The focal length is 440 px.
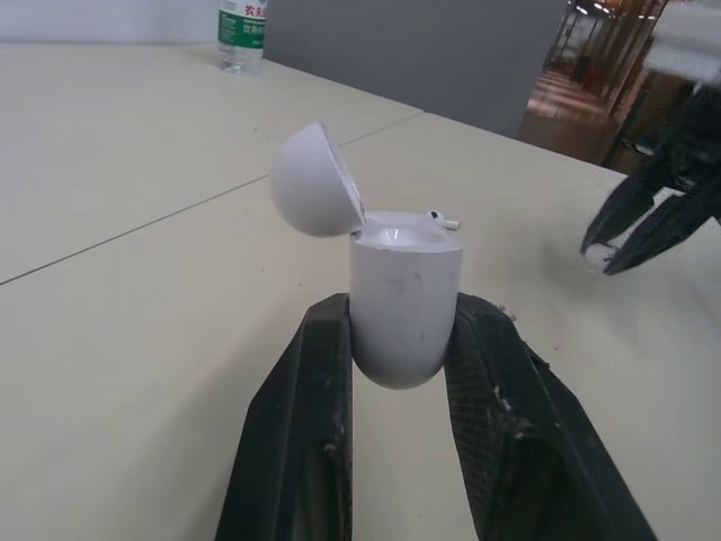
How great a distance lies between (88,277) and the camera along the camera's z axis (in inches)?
8.07

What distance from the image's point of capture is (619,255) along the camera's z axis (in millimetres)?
243

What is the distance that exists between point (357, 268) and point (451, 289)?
17 millimetres

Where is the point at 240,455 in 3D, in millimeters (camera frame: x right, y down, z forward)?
(-16, 25, 60)

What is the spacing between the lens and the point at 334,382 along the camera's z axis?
0.065 meters

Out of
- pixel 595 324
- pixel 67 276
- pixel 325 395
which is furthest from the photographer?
pixel 595 324

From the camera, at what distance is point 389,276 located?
0.074 meters

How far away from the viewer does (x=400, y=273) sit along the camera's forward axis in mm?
74

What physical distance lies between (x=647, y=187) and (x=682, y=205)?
25 millimetres

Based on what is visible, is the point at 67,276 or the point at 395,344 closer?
the point at 395,344

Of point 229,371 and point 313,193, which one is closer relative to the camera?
point 313,193

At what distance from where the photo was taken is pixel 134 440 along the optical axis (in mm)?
144

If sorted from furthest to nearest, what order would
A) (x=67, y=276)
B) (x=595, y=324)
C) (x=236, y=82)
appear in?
(x=236, y=82) > (x=595, y=324) > (x=67, y=276)

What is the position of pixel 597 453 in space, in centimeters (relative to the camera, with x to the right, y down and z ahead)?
(3.2, 2.5, 6.0)

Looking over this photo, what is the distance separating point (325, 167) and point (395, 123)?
53.2 centimetres

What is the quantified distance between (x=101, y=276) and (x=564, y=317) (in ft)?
0.814

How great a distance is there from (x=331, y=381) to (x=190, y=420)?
11.0 centimetres

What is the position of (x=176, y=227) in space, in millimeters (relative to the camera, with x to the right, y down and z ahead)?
(-106, -25, 255)

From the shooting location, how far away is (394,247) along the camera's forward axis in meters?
0.075

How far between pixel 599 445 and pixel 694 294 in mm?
340

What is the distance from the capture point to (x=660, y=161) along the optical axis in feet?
0.794

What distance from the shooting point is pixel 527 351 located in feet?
0.234

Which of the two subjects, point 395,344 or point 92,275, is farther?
point 92,275
